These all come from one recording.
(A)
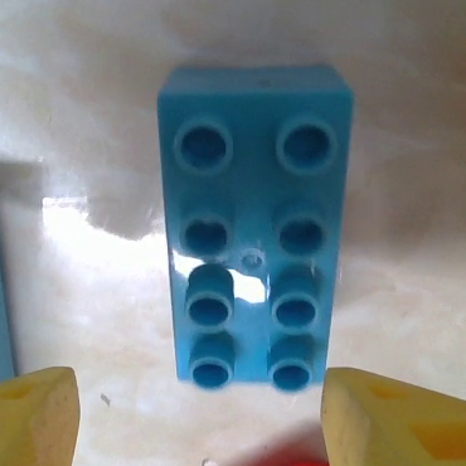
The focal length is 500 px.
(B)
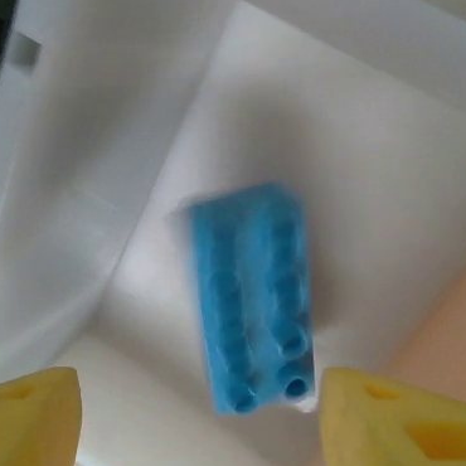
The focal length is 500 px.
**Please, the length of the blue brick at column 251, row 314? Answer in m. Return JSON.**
{"estimate_m": 0.060}

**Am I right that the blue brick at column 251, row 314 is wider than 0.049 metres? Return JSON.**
{"estimate": false}

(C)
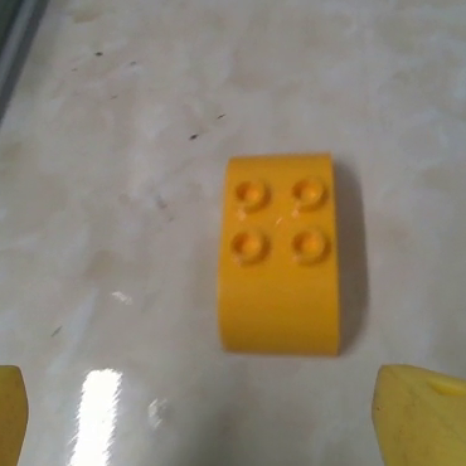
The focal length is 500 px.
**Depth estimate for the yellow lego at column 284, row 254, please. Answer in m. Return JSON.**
{"estimate_m": 0.134}

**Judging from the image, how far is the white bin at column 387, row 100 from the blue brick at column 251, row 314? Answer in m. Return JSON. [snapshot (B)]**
{"estimate_m": 0.071}

